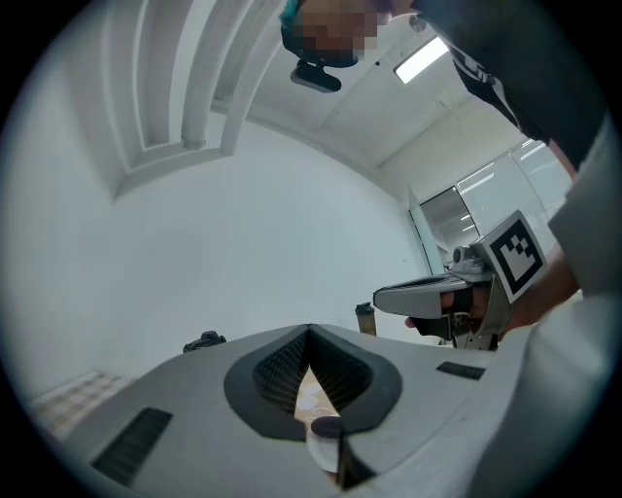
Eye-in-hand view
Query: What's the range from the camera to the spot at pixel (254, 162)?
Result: I'd say 30.7 inches.
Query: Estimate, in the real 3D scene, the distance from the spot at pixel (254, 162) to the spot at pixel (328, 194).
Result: ~22.3 inches
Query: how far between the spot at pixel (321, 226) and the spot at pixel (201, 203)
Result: They're about 25.6 inches apart.
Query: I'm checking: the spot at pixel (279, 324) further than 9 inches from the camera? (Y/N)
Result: Y.
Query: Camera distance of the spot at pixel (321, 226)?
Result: Roughly 35.3 inches.
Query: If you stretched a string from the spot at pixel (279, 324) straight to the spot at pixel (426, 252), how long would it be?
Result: 94.7 inches
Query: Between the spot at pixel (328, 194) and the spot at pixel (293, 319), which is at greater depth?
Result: The spot at pixel (328, 194) lies farther out.
